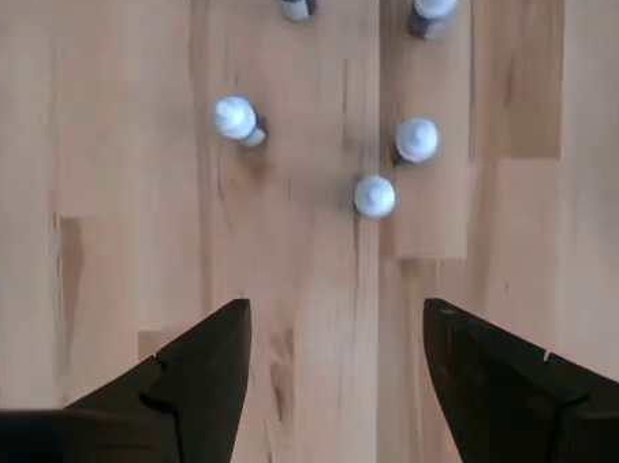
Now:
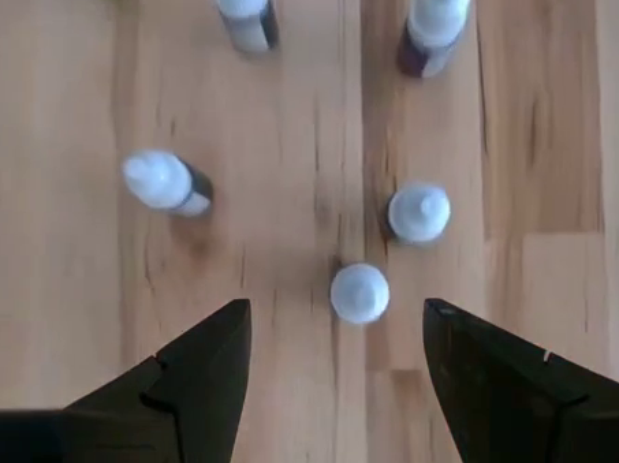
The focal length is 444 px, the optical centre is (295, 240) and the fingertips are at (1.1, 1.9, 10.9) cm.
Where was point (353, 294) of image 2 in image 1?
[370, 196]
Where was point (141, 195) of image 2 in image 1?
[224, 129]
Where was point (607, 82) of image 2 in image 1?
[570, 39]
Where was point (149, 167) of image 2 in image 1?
[232, 108]
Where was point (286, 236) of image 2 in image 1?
[321, 159]
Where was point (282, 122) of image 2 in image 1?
[318, 73]
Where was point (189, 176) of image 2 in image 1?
[254, 115]
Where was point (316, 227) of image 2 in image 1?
[343, 152]
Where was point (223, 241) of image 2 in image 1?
[275, 163]
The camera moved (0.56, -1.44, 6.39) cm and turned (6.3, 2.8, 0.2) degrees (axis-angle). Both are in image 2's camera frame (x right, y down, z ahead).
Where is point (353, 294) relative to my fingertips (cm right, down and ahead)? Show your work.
Same point in image 1: (370, 196)
Lens distortion: small
With the camera's turn undone = (370, 196) rotated by (-6.3, -2.8, -0.2) degrees = (347, 245)
Parallax in y = 245 - 294 = -49 px
Pixels from centre = 245 - 240 = 5 px
Depth = (focal length * move down - pixels from centre * move ahead) / parallax = (444 * (-1.44) - 5 * 6.39) / (-49) = (-639.36 - 31.95) / (-49) = -671.31 / (-49) = 13.7 cm
Right of the camera = (x - centre x) * depth / focal length = (353 - 295) * 13.7 / 444 = 1.8 cm
Down from the camera = (y - centre y) * depth / focal length = (294 - 240) * 13.7 / 444 = 1.7 cm
From the fingertips = (right, down, depth) - fingertips = (1.8, 1.7, 13.7) - (1.1, 1.9, 10.9) = (0.7, -0.2, 2.8) cm
Would closing now pinch that exact spot? no
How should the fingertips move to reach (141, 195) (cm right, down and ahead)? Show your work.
Same point in image 1: (224, 129)
Lens distortion: small
With the camera's turn undone = (224, 129) rotated by (-6.3, -2.8, -0.2) degrees = (203, 179)
Parallax in x = 203 - 141 = 62 px
Pixels from centre = 203 - 295 = -92 px
Depth = (focal length * move right - pixels from centre * move ahead) / parallax = (444 * 0.56 - (-92) * 6.39) / 62 = (248.64 - (-587.88)) / 62 = 836.52 / 62 = 13.5 cm
Right of the camera = (x - centre x) * depth / focal length = (141 - 295) * 13.5 / 444 = -4.7 cm
Down from the camera = (y - centre y) * depth / focal length = (195 - 240) * 13.5 / 444 = -1.4 cm
From the fingertips = (right, down, depth) - fingertips = (-4.7, -1.4, 13.5) - (1.1, 1.9, 10.9) = (-5.8, -3.3, 2.6) cm
Would closing now pinch that exact spot? no
